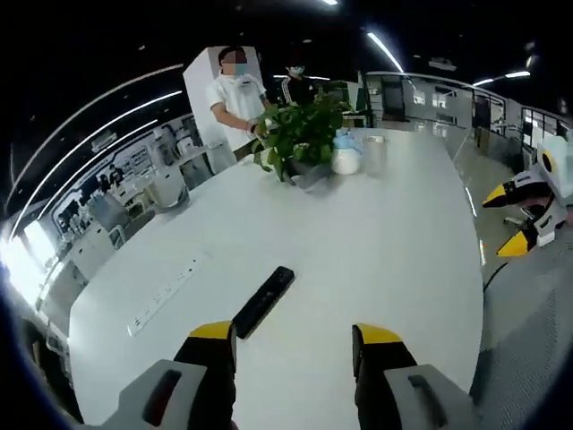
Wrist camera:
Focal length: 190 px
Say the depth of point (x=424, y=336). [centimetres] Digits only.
19.3

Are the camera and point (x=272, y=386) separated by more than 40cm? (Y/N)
N

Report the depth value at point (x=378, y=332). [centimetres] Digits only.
8.5

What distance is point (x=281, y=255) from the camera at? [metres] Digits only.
0.392

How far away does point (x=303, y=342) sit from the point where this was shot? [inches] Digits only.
9.4

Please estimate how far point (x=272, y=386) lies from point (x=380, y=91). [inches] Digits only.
256.2

